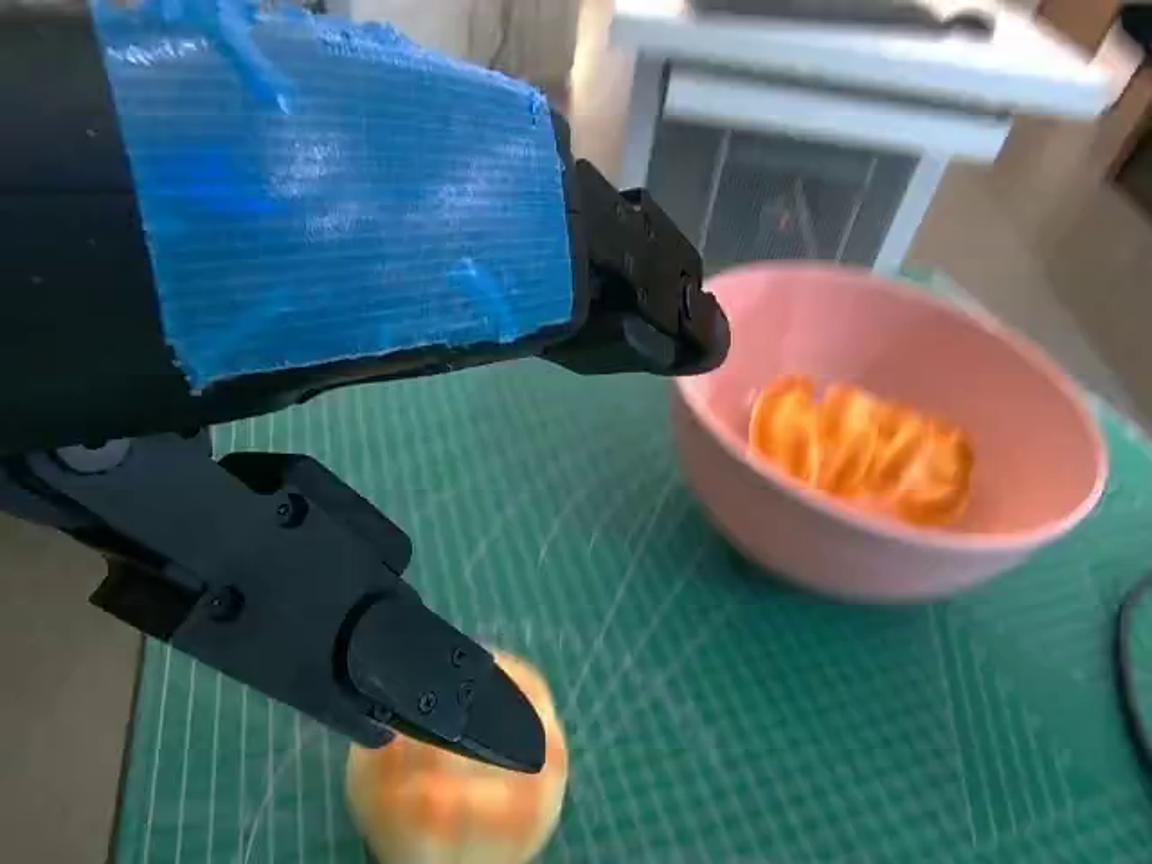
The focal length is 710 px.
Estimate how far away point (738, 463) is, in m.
0.269
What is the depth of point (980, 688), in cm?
31.1
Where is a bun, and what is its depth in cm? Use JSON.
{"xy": [459, 783], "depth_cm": 19.8}
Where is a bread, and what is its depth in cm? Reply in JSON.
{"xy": [863, 452], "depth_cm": 34.5}
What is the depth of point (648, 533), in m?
0.360
